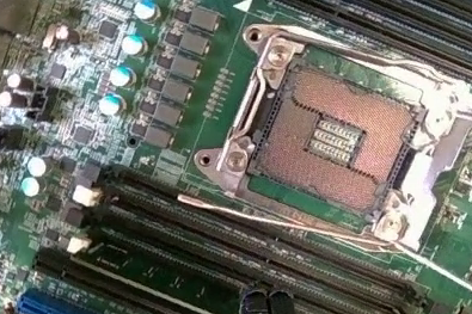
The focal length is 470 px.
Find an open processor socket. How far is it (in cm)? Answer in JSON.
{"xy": [335, 134], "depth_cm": 19.7}
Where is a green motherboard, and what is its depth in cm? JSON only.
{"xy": [209, 69], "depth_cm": 19.7}
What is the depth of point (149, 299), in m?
0.204
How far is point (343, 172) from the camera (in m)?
0.197
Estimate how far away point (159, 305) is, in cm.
20.5
